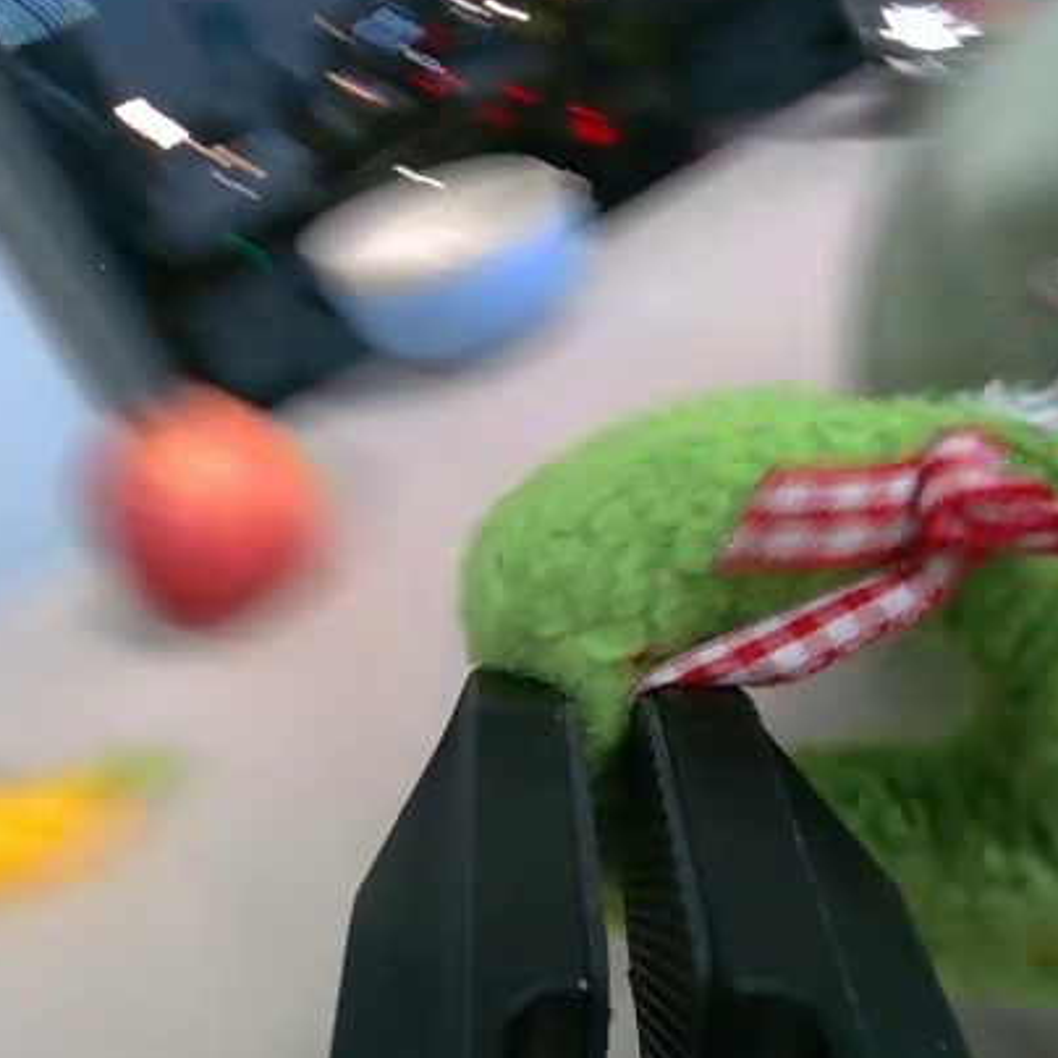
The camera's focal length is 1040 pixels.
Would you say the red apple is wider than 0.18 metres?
no
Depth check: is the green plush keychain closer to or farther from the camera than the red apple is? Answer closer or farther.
closer
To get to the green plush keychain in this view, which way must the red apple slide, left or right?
right
